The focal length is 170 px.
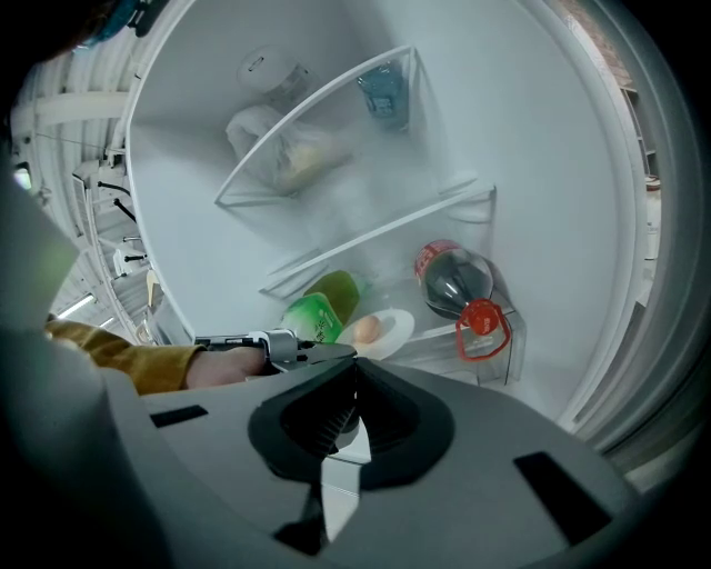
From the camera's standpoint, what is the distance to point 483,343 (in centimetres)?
18.6

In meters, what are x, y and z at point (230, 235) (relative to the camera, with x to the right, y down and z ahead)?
(-0.243, -0.089, 0.278)

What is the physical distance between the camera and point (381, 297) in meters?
0.464

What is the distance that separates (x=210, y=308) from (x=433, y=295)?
0.340 metres

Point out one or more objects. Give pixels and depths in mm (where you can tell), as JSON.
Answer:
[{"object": "plastic bag", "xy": [283, 156], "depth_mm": 334}, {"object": "jar", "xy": [382, 89]}, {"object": "red cap", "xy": [482, 318], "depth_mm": 145}, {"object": "tan egg", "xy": [369, 328], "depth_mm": 258}, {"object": "white plate", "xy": [397, 330]}, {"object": "green bottle", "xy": [316, 312], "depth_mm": 295}]

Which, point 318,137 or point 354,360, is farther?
point 318,137

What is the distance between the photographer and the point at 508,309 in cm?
19.3

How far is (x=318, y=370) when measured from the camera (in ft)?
0.288

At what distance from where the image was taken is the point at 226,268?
258 mm

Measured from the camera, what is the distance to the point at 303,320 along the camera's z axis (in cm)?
27.2

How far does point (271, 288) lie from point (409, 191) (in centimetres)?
41.5

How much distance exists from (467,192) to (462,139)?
0.280 feet

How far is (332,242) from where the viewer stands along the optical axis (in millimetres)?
526

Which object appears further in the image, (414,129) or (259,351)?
(414,129)

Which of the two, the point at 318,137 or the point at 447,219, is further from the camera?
the point at 447,219

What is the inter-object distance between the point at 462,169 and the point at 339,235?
1.232 ft

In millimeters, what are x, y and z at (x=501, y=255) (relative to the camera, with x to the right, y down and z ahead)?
(206, -36, 192)

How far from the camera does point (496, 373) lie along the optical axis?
0.221 m
